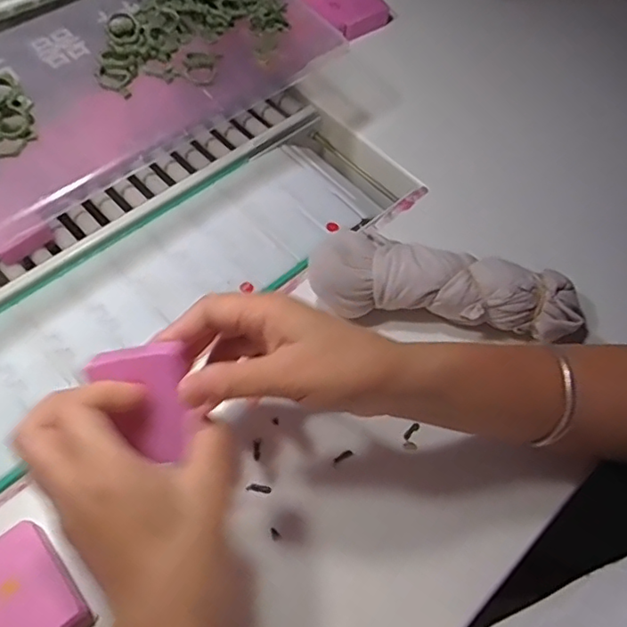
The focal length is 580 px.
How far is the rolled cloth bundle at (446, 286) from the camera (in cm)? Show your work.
Edges: (309, 269), (579, 302)
True span ~ 21.2 cm
Apparent span = sqrt((579 - 309)**2 + (302 - 269)**2) = 272 px
Depth = focal length * true span / apparent span = 580 * 21.2 / 272 = 45.2 cm
